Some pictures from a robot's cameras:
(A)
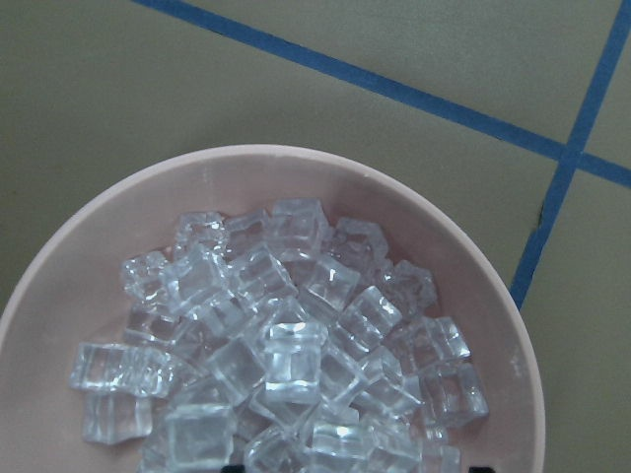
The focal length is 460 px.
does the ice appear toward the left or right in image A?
left
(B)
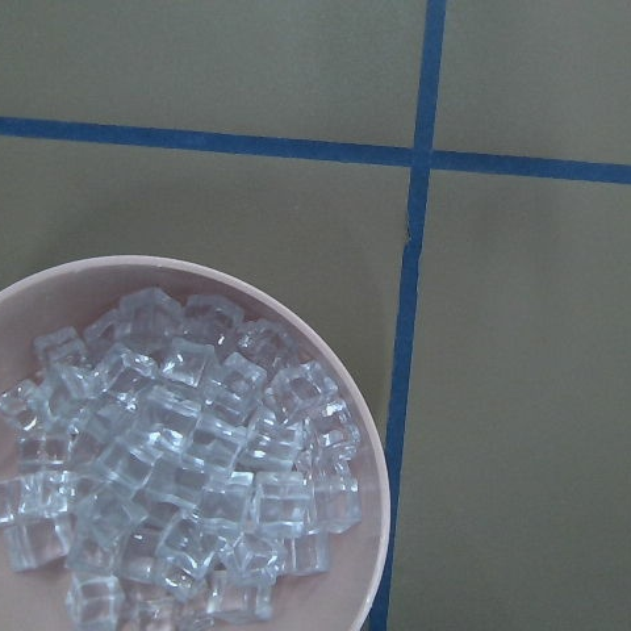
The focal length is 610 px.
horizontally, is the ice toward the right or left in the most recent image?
left
